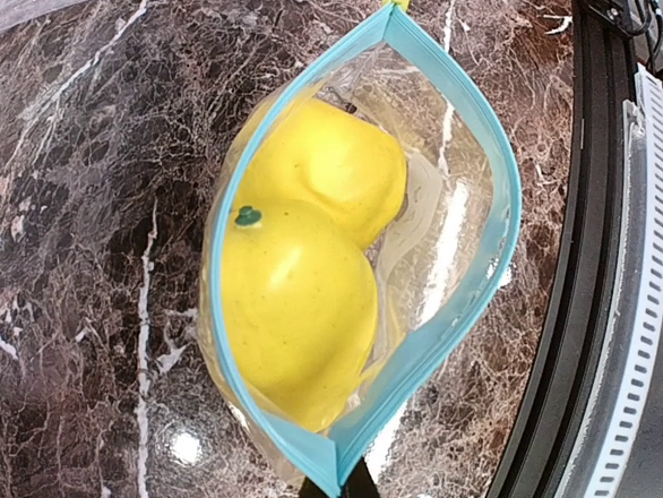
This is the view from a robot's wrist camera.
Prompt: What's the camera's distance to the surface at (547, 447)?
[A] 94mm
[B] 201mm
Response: [B]

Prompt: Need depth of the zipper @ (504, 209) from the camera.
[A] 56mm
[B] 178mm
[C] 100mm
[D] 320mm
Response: [C]

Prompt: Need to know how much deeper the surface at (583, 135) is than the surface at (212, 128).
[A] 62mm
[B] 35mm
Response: [B]

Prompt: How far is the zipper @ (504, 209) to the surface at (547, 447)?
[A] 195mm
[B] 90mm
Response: [A]

